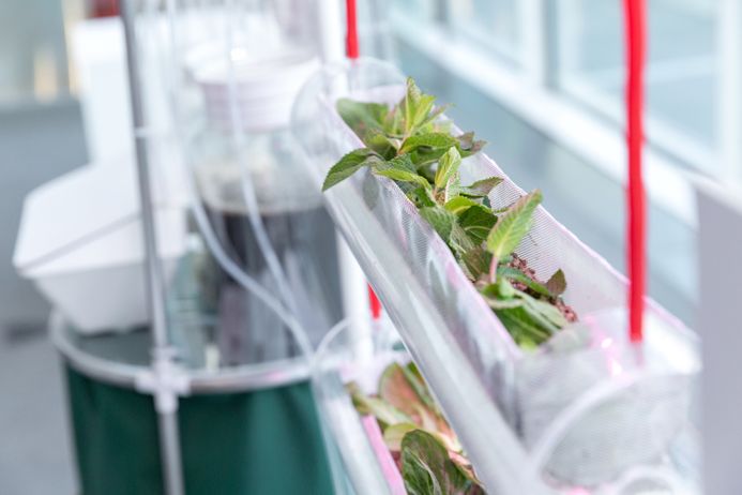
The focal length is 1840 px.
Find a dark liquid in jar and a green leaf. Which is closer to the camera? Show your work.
Dark liquid in jar: pixel (299, 269), depth ≈ 183.2 cm
Green leaf: pixel (513, 225), depth ≈ 109.0 cm
Depths: 109.0 < 183.2
Closer to the camera: green leaf
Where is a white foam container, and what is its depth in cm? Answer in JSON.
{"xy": [94, 246], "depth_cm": 190.4}
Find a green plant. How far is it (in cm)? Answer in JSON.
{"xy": [457, 207], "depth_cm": 115.7}
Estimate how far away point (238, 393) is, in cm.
180.3
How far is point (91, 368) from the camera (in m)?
1.859
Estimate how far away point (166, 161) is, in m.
1.928
